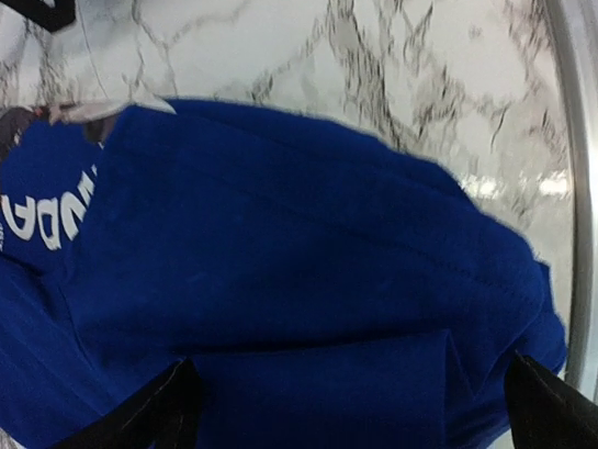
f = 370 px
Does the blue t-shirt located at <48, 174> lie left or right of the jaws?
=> left
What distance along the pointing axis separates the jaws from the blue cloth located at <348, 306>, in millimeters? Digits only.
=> 19
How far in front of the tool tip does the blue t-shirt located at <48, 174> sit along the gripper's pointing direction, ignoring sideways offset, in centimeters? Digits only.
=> 7.4
